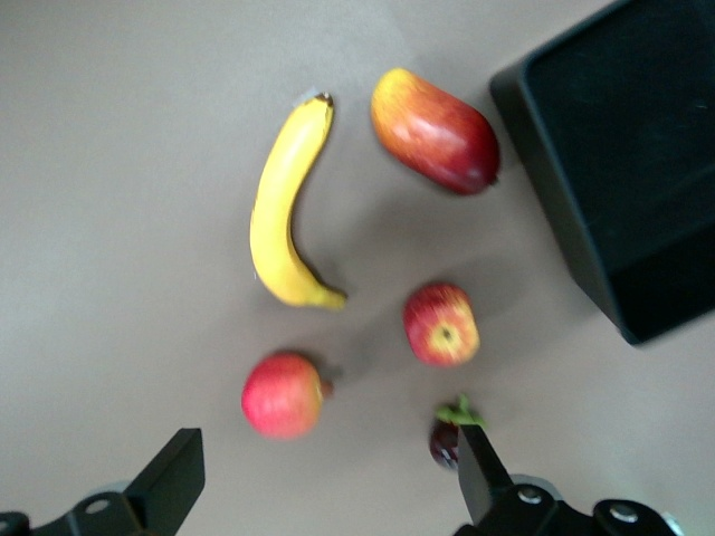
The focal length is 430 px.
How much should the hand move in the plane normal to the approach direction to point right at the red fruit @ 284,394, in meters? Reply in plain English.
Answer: The sideways and vertical offset from the gripper's axis to the red fruit @ 284,394 is 0.059 m left and 0.067 m down.
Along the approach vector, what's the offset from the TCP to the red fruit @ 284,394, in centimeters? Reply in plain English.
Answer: Projected onto the approach axis, the distance from the fingertips to the red fruit @ 284,394 comes to 22.0 cm.
